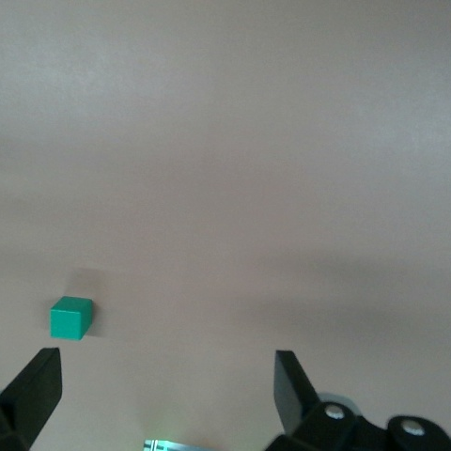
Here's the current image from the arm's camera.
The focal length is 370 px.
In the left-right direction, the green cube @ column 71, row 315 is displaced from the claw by 17.5 cm left.
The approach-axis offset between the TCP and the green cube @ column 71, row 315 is 37.9 cm.
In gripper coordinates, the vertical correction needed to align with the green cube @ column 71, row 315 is 11.9 cm down.
